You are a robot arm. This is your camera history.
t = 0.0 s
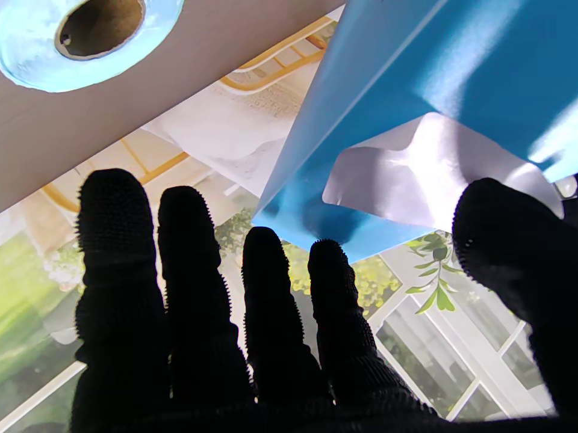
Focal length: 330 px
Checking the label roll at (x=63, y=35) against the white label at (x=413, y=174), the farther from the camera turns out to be the label roll.
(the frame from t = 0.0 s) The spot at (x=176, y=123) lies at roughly 47.2 cm from the camera.
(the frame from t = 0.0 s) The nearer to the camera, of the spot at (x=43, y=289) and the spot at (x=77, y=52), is the spot at (x=77, y=52).
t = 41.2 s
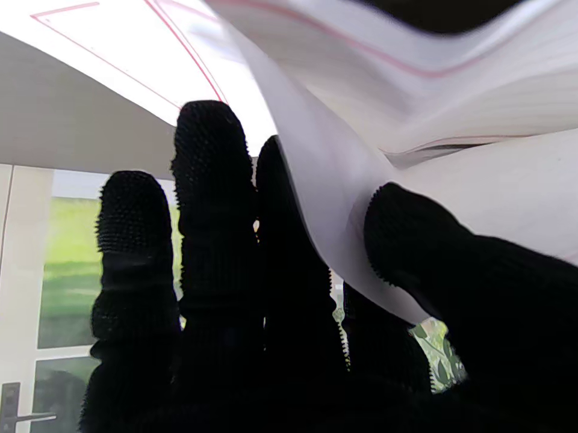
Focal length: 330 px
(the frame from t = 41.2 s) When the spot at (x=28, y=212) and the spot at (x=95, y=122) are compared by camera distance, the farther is the spot at (x=28, y=212).
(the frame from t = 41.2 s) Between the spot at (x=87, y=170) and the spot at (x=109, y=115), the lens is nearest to the spot at (x=109, y=115).
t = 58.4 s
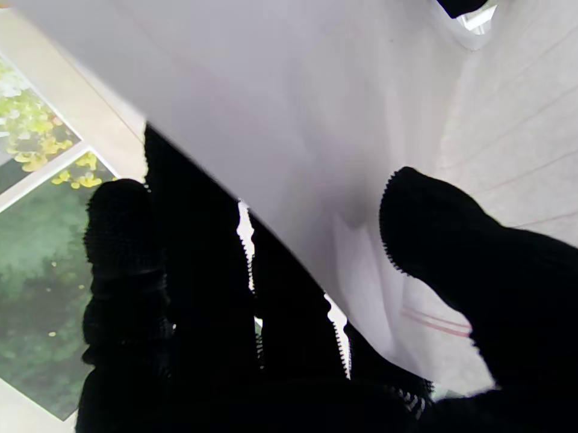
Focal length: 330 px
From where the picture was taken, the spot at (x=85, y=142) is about 34.3 cm away.
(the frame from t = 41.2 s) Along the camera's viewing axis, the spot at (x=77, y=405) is 37.2 cm out.
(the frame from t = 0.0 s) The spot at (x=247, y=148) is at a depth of 48.7 cm.
